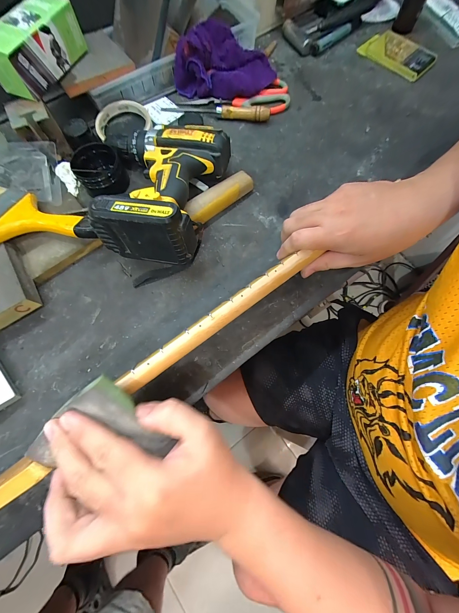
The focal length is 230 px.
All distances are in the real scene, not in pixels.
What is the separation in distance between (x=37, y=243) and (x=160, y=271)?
177mm

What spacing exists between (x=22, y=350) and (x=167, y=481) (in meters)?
0.262

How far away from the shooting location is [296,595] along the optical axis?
198 mm

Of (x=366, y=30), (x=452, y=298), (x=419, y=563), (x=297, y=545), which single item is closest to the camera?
(x=297, y=545)

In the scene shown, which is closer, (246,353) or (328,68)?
(246,353)

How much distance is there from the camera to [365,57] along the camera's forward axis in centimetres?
45.1

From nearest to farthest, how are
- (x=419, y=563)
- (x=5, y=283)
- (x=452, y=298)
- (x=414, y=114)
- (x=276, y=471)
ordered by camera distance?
1. (x=452, y=298)
2. (x=5, y=283)
3. (x=419, y=563)
4. (x=414, y=114)
5. (x=276, y=471)

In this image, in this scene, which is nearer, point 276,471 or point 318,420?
point 318,420

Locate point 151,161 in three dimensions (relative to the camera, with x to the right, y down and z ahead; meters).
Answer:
(-0.111, -0.206, 0.332)

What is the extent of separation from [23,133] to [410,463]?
66.2cm

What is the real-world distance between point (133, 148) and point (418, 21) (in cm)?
63.7

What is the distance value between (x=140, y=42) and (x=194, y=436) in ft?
1.955

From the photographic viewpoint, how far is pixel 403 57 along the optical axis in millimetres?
446

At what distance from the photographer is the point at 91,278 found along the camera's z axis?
32.7 cm

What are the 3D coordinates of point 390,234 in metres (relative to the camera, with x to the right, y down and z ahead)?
(0.170, -0.076, 0.246)

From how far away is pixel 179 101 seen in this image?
0.430 metres

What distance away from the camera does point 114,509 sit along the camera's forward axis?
16.9cm

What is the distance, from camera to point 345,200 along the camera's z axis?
0.253 meters

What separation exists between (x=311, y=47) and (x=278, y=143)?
235 mm

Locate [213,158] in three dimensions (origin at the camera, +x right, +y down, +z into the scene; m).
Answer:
(-0.022, -0.201, 0.317)

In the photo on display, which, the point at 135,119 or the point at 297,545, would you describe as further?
the point at 135,119

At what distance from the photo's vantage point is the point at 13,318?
0.291 meters

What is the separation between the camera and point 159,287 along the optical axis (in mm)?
322
